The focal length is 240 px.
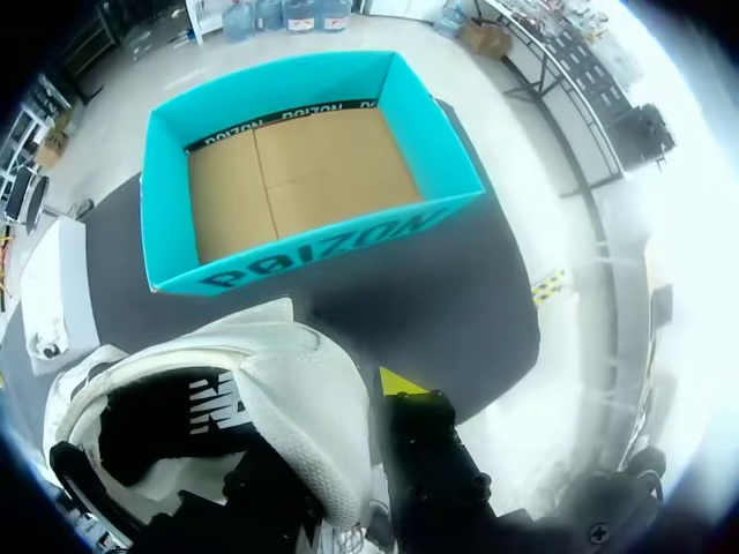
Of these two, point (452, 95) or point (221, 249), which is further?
point (452, 95)

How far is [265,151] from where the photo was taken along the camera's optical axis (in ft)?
1.197

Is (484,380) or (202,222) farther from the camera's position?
(484,380)

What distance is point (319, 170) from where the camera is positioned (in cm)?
37.9

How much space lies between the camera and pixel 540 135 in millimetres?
1595

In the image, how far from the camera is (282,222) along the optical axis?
363 mm

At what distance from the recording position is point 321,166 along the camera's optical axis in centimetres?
38.0

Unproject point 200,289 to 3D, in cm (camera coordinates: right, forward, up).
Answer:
(-20.5, 26.1, -1.1)

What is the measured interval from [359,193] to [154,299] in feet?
1.353

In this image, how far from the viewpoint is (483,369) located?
16.30 inches

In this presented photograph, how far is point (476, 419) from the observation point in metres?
1.234

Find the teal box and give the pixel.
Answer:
(325, 249)

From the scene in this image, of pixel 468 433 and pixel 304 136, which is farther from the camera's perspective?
pixel 468 433

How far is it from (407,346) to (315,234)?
0.255 metres

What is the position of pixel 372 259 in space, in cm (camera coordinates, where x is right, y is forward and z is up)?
(1.7, 38.9, 3.4)

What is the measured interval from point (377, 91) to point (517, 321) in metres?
0.541

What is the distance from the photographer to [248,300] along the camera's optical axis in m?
0.350

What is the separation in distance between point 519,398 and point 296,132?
1904 mm
